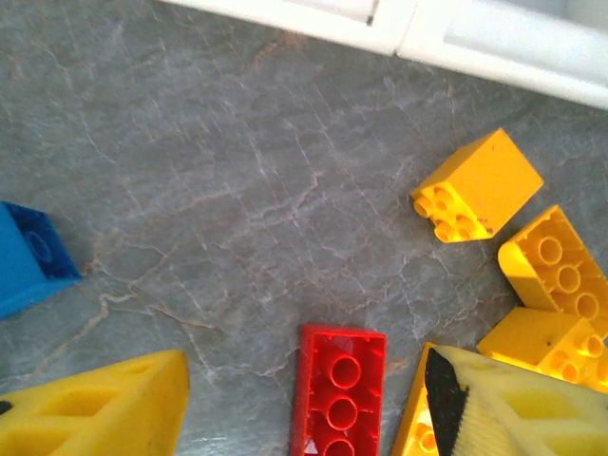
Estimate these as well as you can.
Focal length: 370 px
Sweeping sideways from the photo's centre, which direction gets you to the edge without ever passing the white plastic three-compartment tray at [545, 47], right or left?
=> Left
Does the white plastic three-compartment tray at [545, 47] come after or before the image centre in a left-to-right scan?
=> After
